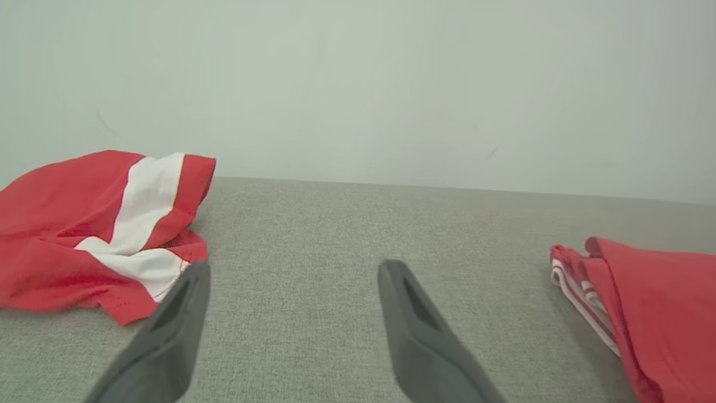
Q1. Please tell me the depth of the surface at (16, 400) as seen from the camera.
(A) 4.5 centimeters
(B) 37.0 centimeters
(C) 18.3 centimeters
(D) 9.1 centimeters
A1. C

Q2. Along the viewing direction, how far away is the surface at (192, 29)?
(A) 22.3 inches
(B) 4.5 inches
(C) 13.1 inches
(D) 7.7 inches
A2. A

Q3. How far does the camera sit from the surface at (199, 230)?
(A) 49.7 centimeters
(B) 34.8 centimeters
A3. B

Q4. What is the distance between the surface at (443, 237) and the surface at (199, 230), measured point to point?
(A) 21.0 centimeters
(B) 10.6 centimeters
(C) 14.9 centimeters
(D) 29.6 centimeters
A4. A

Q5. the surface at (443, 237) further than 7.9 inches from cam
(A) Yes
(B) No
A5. A

